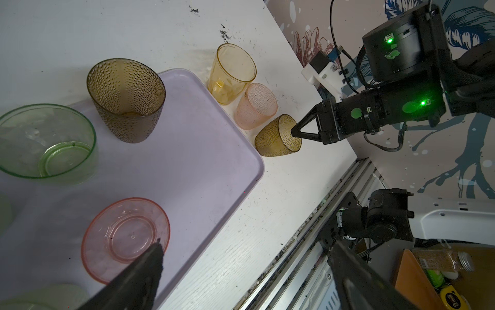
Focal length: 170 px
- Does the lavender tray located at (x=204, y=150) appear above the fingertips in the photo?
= yes
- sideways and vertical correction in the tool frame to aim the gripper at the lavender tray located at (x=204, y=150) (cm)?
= 7.7 left / 5.8 down
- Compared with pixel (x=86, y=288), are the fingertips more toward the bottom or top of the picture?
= top
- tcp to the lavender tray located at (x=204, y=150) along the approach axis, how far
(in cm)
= 23.4
